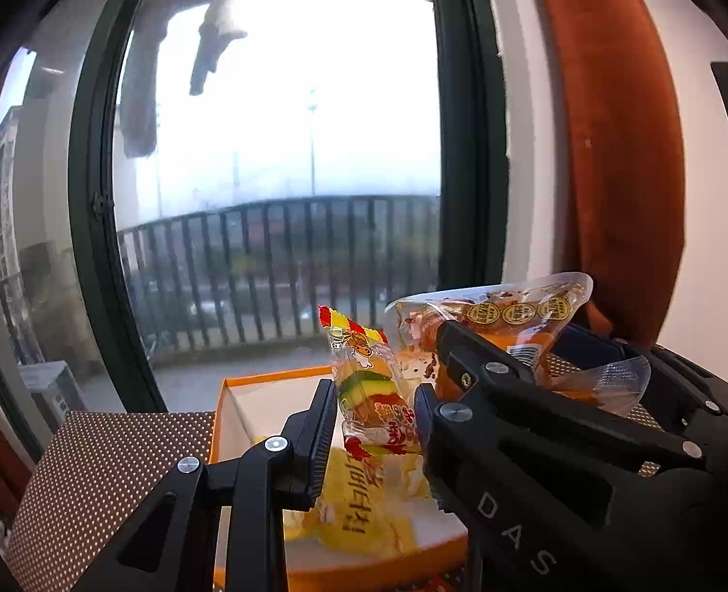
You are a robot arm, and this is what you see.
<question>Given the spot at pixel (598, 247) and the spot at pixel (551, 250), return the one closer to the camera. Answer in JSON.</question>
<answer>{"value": "spot at pixel (598, 247)"}</answer>
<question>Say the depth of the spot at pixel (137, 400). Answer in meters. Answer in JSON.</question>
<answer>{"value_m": 0.507}</answer>
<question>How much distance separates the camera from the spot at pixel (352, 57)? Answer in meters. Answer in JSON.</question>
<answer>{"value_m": 0.462}</answer>
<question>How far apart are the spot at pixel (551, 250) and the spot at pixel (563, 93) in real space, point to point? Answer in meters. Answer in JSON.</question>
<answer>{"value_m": 0.333}</answer>
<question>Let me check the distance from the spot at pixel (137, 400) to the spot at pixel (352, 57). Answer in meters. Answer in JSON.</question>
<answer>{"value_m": 0.875}</answer>
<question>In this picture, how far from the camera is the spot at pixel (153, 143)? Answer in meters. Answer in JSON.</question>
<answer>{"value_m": 0.424}</answer>
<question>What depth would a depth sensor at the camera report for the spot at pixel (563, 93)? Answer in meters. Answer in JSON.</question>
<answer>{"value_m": 0.371}</answer>
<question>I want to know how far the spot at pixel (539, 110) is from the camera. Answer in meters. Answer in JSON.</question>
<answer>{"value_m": 0.417}</answer>
